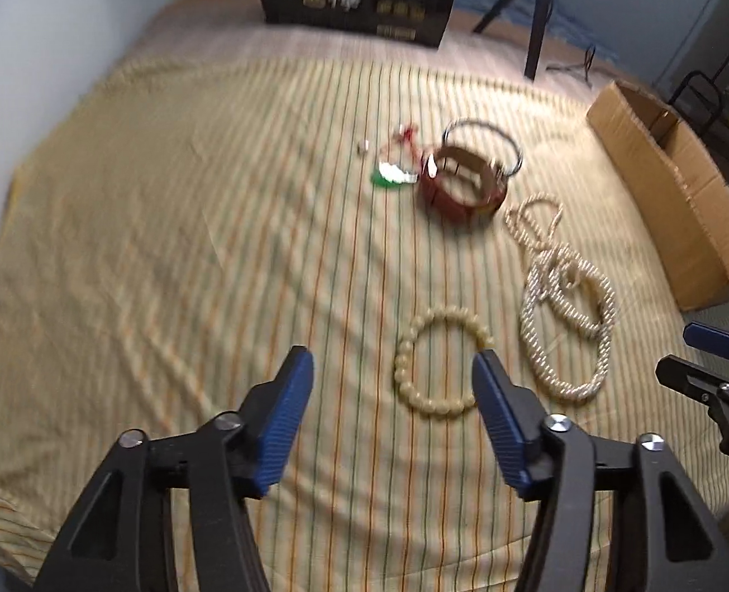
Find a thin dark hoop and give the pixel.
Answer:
(486,142)

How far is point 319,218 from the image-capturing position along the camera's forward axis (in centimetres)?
20.8

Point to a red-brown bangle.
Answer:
(464,184)

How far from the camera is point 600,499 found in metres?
0.152

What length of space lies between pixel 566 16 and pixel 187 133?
1136mm

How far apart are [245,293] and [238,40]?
1.061 ft

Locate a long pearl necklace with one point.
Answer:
(567, 306)

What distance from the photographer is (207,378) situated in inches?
6.43

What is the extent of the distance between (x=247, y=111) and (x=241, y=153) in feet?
0.167

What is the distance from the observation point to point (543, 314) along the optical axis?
0.199m

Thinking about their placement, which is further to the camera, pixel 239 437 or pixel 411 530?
pixel 411 530

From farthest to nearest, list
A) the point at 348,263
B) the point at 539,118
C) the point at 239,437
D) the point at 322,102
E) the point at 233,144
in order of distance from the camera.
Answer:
the point at 539,118, the point at 322,102, the point at 233,144, the point at 348,263, the point at 239,437

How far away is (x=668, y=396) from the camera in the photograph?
18.0cm

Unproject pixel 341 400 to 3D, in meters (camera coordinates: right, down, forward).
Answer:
(-0.012, 0.053, 0.169)

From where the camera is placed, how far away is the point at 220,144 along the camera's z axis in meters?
0.222

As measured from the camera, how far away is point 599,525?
0.476 feet

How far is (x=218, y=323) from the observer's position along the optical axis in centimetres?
17.5

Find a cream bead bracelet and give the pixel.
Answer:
[440, 362]

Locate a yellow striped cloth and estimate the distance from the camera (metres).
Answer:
(165, 262), 0.183 metres

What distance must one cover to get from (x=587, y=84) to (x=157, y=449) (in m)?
0.607

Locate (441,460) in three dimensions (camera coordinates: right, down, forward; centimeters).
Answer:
(3.8, 8.6, 16.1)

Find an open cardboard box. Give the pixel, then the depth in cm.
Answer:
(673, 206), 20.0 cm

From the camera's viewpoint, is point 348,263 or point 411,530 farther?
point 348,263
